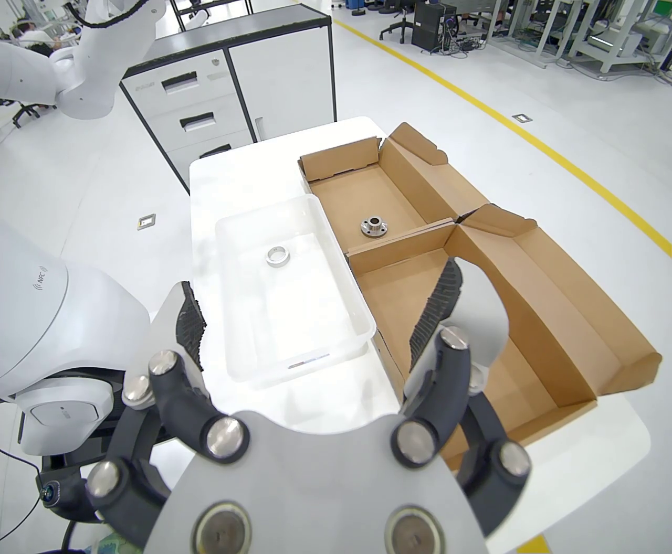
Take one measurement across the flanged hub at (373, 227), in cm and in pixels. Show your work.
Actual size ≈ 5.7 cm
Edge pixels: (360, 227), (387, 227)
Size in pixels = 387 − 360 = 27 px
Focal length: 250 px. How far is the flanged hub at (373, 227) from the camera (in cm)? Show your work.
Distance from the camera = focal length × actual size / size in pixels = 250 × 5.7 / 27 = 52.8 cm
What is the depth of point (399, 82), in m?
2.500
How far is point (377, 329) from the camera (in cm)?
38.8
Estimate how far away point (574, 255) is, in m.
1.207
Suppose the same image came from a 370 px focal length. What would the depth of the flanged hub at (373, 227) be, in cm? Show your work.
Distance from the camera = focal length × actual size / size in pixels = 370 × 5.7 / 27 = 78.1 cm
